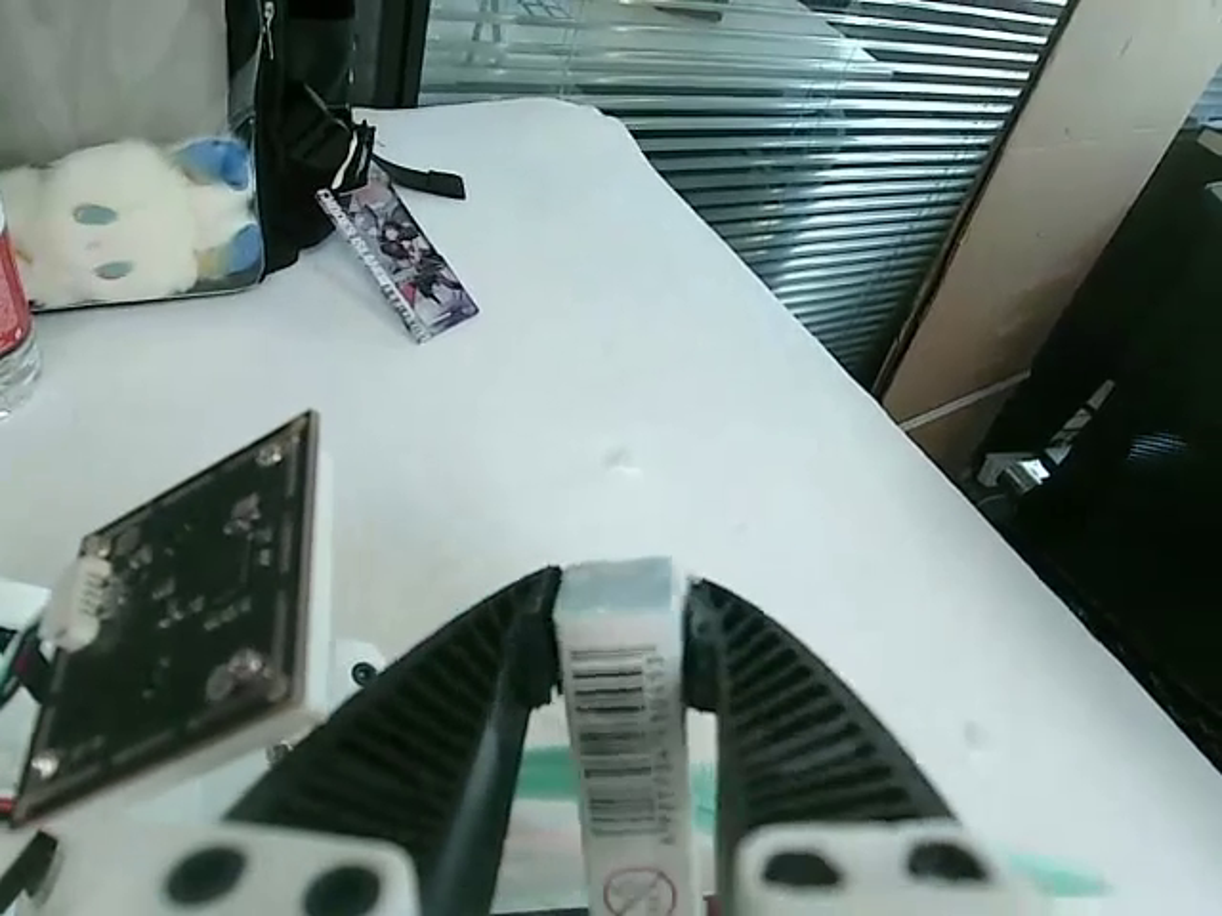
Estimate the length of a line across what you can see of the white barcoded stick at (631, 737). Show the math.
True span: about 1.7 cm
Edges: (571, 740), (685, 736)
Apparent span = sqrt((685 - 571)^2 + (740 - 736)^2) = 114 px
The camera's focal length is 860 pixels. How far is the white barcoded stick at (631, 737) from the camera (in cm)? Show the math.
Distance = focal length * true span / apparent span = 860 * 1.7 / 114 = 12.8 cm
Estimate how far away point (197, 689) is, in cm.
9.9
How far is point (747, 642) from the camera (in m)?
0.119
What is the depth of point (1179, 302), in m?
0.529
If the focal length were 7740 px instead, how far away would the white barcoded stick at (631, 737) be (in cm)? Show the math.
Distance = focal length * true span / apparent span = 7740 * 1.7 / 114 = 115.4 cm
